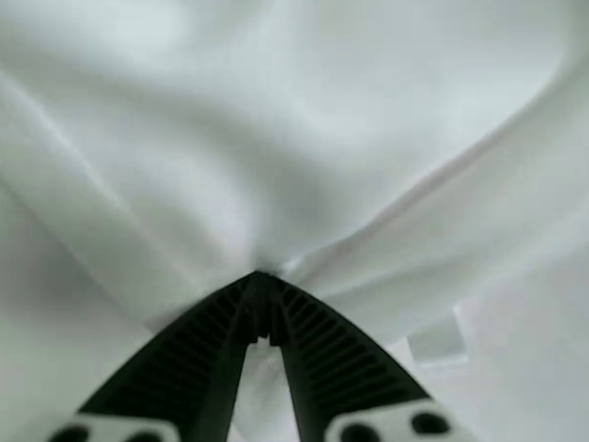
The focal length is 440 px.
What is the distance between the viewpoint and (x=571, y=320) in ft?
0.421

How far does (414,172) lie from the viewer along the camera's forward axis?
140 mm

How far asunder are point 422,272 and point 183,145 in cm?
8.7

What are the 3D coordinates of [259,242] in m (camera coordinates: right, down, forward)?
(-0.012, 0.007, 0.149)

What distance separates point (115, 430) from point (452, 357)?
3.78 inches

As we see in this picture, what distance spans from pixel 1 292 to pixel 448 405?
5.34 inches

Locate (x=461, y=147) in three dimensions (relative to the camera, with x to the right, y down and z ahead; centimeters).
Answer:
(5.1, -2.3, 13.7)

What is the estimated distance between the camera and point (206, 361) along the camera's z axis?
4.17 inches

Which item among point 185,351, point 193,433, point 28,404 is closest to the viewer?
point 193,433

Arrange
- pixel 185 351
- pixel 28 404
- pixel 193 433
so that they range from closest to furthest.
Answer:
pixel 193 433 → pixel 185 351 → pixel 28 404

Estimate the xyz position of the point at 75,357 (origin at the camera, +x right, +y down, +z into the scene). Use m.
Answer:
(-0.062, 0.039, 0.124)

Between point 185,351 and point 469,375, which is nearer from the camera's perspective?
point 185,351

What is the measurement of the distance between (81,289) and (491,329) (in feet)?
0.377

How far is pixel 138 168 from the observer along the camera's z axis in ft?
0.446

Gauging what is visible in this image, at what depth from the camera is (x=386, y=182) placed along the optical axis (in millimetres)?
140

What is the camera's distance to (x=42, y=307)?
115mm

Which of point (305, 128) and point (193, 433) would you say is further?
point (305, 128)

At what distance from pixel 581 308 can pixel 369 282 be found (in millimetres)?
61

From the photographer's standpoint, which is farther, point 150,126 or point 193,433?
point 150,126

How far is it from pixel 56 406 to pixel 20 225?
61 millimetres

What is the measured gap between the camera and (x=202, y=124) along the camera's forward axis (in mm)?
131

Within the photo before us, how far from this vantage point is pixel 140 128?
0.433 ft

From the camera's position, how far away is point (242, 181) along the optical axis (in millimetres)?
140
